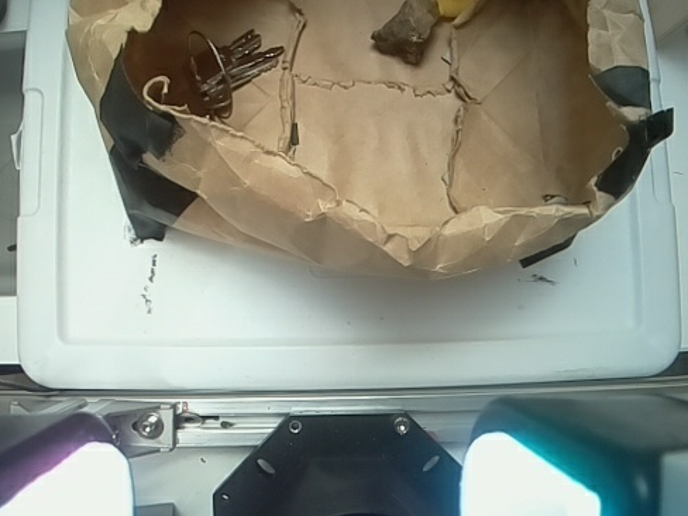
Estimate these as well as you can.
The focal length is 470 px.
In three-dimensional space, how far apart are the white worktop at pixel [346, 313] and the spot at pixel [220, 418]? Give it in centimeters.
Around 9.7 cm
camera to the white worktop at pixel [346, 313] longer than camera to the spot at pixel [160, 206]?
Yes
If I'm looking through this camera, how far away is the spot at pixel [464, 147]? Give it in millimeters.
Around 292 mm
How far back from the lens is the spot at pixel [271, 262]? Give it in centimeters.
Around 27.7 cm
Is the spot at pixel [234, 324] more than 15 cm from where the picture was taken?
Yes
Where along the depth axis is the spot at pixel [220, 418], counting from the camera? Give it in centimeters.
Around 26.4 cm
